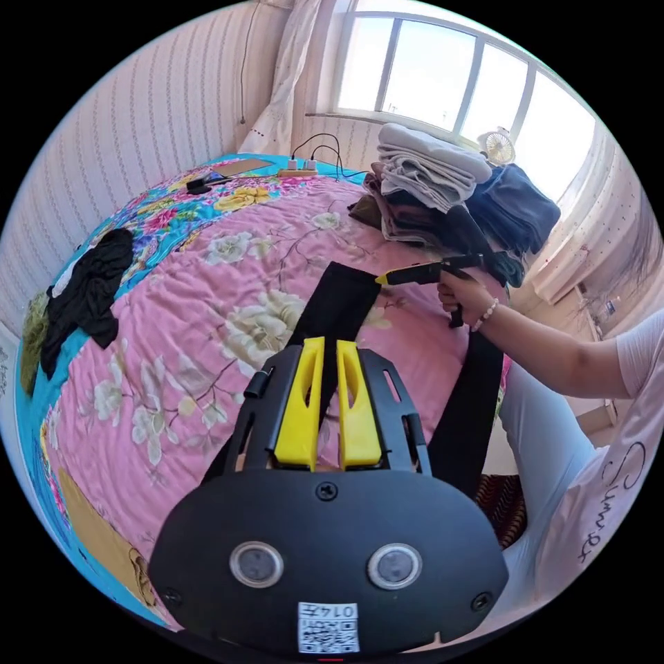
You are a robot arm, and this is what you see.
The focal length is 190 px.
### How far into the scene is pixel (200, 270), counting from the camera (centimeters)? Number only.
41.6

### What's the distance from my viewpoint to pixel (196, 382) (centimeters)? Number only.
31.2

### For this image, determine the depth of pixel (286, 447). In centimeters, please. Number only.
6.3

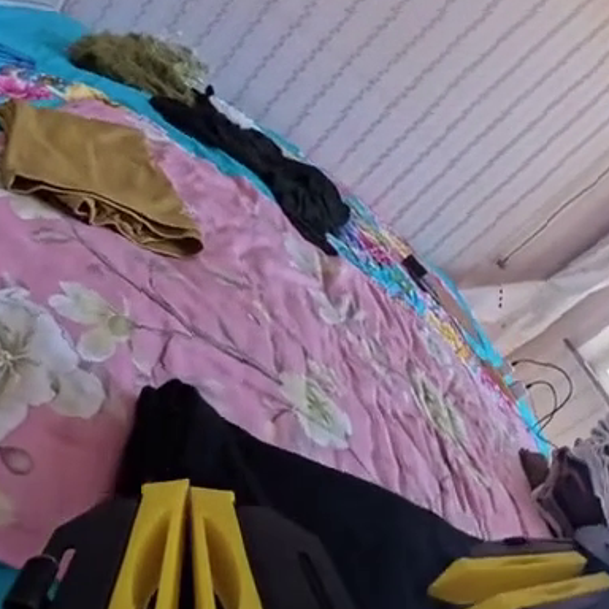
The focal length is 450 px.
### How far into the scene is pixel (425, 370), counting from the camera (centimeters)? Number only.
104.9

### What's the distance from my viewpoint to pixel (446, 356) (centimeters)? Number only.
124.9

### For this image, determine the depth of pixel (183, 173). In centimeters, please. Number only.
84.4

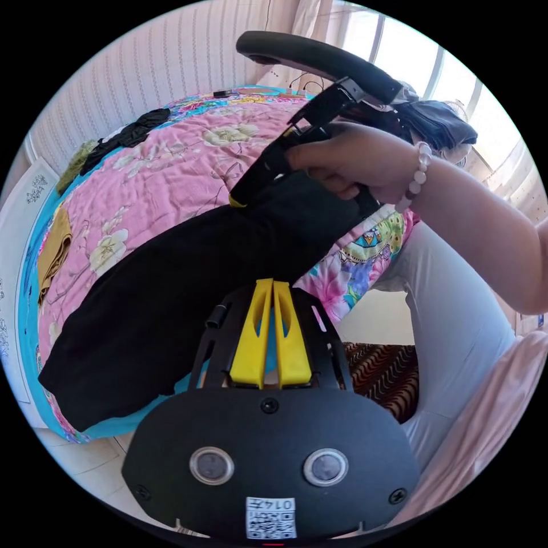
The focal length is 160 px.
### How far into the scene is pixel (189, 192), counting from the camera (centimeters)? Number only.
27.0

### What's the distance from my viewpoint to pixel (226, 395) (centimeters)? Number only.
4.8

### For this image, determine the depth of pixel (411, 290). In centimeters, please. Number only.
33.9

